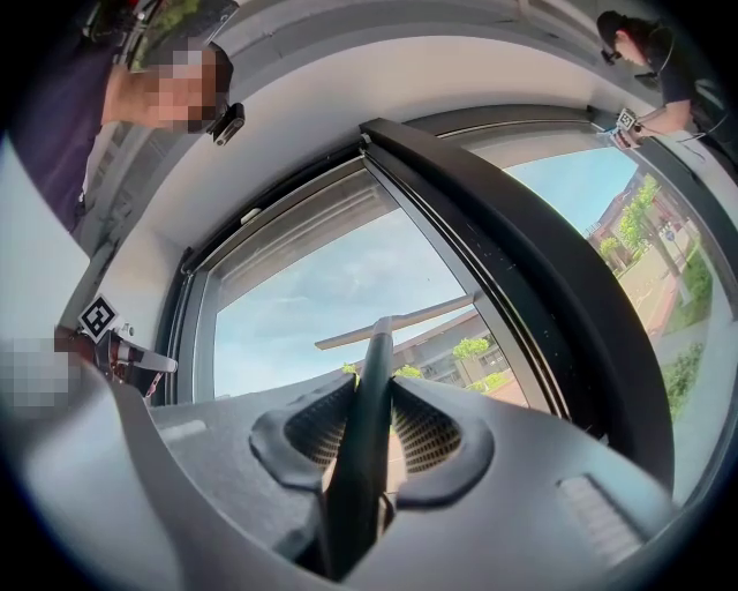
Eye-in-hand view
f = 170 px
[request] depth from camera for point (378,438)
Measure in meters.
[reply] It's 0.073 m away.
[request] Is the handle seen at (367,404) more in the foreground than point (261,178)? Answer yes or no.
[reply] yes
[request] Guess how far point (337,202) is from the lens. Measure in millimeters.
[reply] Depth: 546 mm.
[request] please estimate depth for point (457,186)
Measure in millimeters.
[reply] About 213 mm.
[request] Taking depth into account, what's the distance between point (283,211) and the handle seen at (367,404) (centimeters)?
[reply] About 62.5 cm apart.
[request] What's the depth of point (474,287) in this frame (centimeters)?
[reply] I'd estimate 19.5 cm.
